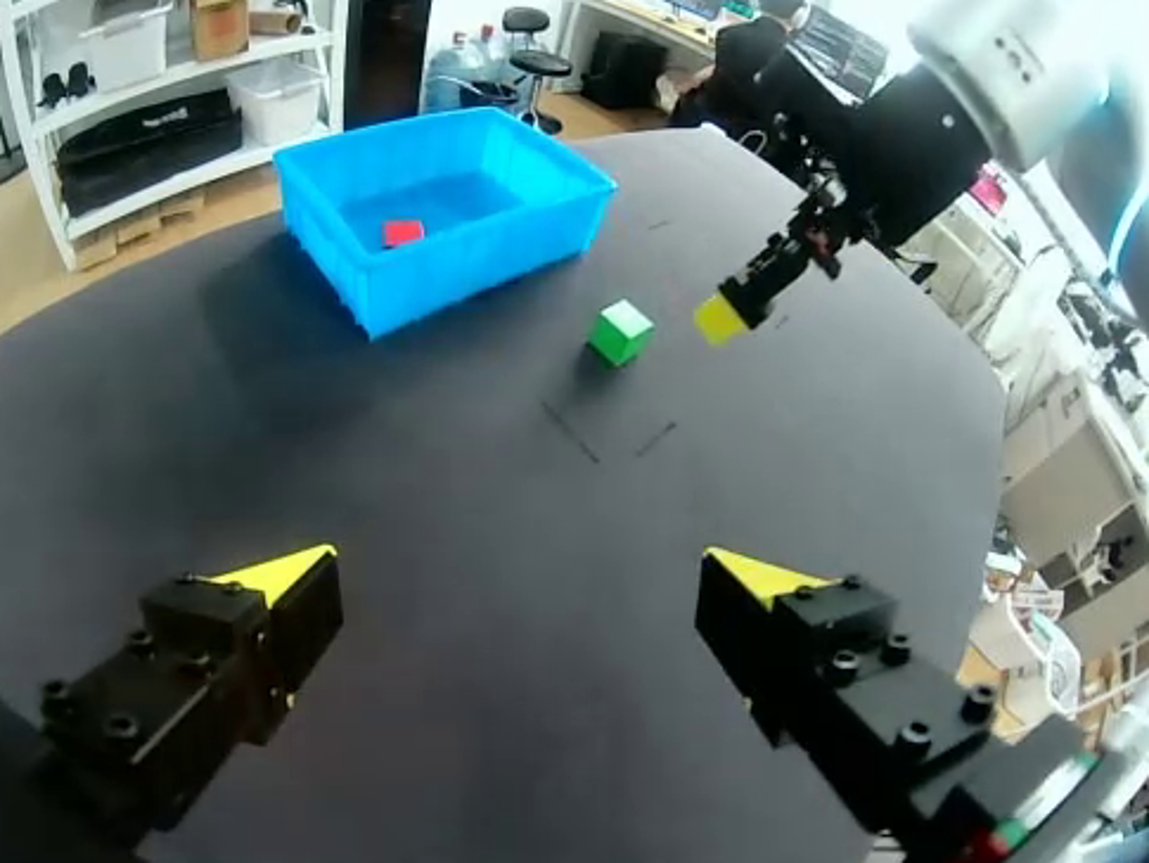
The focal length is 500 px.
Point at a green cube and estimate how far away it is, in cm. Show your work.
Pixel: (621, 333)
Edges: (597, 355), (640, 312)
Size in pixels = sqrt((640 - 597)^2 + (355 - 312)^2) = 61 px
Real size: about 4.4 cm
Distance from the camera = focal length * real size / size in pixels = 500 * 4.4 / 61 = 36.1 cm
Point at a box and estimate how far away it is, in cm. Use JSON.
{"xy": [330, 245], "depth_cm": 30.4}
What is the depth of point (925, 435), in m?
0.379
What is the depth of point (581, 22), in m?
2.319
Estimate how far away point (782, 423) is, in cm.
34.7
